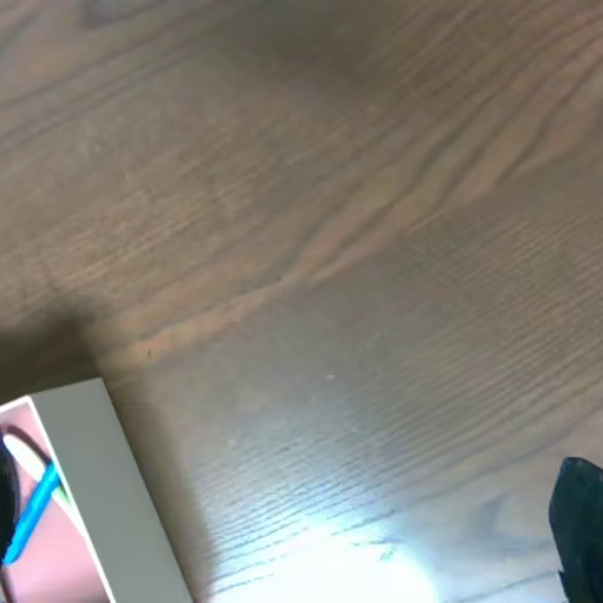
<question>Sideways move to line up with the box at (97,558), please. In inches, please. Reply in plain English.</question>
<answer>It's 4.1 inches to the left.</answer>
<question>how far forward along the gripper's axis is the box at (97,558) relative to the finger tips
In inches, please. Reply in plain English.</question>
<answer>Something like 5.6 inches.</answer>
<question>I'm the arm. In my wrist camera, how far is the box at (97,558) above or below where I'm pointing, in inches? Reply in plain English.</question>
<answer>Move 7.4 inches down.</answer>
